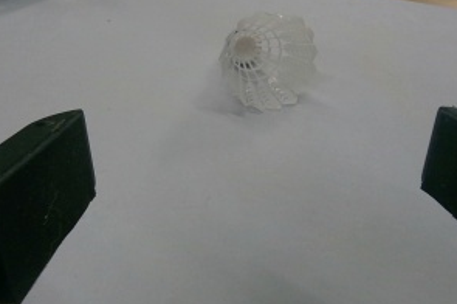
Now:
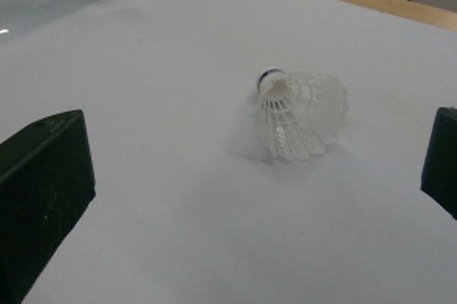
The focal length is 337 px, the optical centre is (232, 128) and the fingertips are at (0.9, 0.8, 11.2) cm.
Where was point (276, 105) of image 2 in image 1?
[246, 65]
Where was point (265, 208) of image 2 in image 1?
[236, 153]
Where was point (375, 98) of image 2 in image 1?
[347, 57]
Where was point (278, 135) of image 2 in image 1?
[248, 90]
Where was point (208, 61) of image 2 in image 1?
[178, 34]
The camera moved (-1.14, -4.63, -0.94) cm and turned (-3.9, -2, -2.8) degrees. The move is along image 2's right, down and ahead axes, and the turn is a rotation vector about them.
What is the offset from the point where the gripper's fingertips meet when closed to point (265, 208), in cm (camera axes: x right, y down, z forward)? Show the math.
Same point in image 1: (236, 153)
Lens distortion: small
Corrected for the turn = (236, 153) rotated by (3.9, 2, 2.8) degrees = (247, 130)
Shift in y = 130 - 208 = -78 px
Pixels from centre = 130 - 128 = 2 px
Depth = (focal length * move down - pixels from centre * move ahead) / shift = (337 * (-4.63) - 2 * (-0.94)) / (-78) = (-1560.31 - (-1.88)) / (-78) = -1558.43 / (-78) = 20.0 cm
Right of the camera = (x - centre x) * depth / focal length = (265 - 232) * 20.0 / 337 = 2.0 cm
Down from the camera = (y - centre y) * depth / focal length = (208 - 128) * 20.0 / 337 = 4.7 cm
From the fingertips = (right, down, depth) - fingertips = (2.0, 4.7, 20.0) - (0.9, 0.8, 11.2) = (1.1, 3.9, 8.8) cm
Between the fingers? no
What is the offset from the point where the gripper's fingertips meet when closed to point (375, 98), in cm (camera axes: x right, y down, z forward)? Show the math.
Same point in image 1: (347, 57)
Lens distortion: small
Corrected for the turn = (347, 57) rotated by (3.9, 2, 2.8) degrees = (366, 38)
Shift in y = 38 - 98 = -60 px
Pixels from centre = 38 - 128 = -90 px
Depth = (focal length * move down - pixels from centre * move ahead) / shift = (337 * (-4.63) - (-90) * (-0.94)) / (-60) = (-1560.31 - 84.6) / (-60) = -1644.91 / (-60) = 27.4 cm
Right of the camera = (x - centre x) * depth / focal length = (375 - 232) * 27.4 / 337 = 11.6 cm
Down from the camera = (y - centre y) * depth / focal length = (98 - 128) * 27.4 / 337 = -2.4 cm
From the fingertips = (right, down, depth) - fingertips = (11.6, -2.4, 27.4) - (0.9, 0.8, 11.2) = (10.7, -3.2, 16.2) cm
Between the fingers? no
